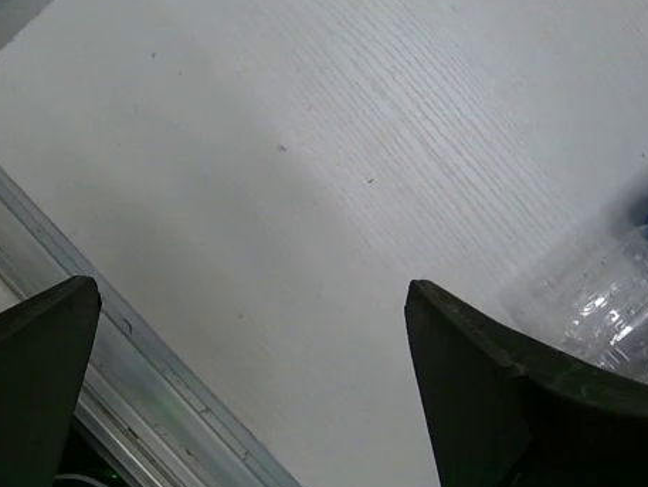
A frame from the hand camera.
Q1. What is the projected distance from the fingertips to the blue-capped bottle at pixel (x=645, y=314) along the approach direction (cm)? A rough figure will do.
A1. around 9 centimeters

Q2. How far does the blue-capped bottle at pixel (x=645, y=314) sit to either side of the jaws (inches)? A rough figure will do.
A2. right 9 inches

